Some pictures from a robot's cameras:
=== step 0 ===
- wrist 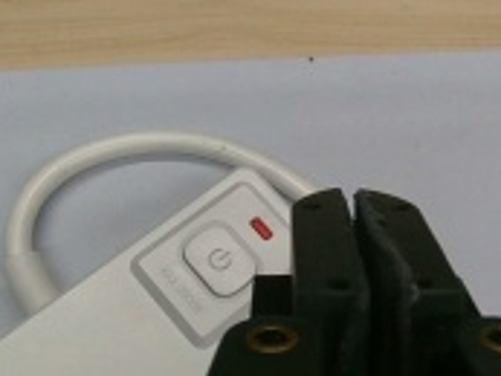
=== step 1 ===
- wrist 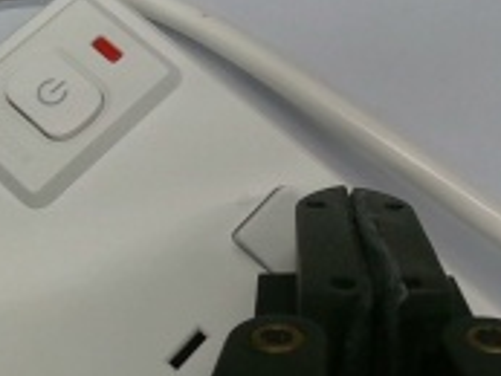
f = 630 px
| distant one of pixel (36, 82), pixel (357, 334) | Pixel (36, 82). |
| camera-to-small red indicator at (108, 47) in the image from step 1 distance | 5 inches. |
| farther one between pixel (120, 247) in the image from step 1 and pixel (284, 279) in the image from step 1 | Pixel (120, 247) in the image from step 1. |
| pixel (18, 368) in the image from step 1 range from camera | 4 inches. |
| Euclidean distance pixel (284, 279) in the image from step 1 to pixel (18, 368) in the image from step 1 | 2 inches. |
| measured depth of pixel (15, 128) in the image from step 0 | 8 inches. |
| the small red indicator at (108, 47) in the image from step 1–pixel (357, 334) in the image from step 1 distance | 3 inches. |
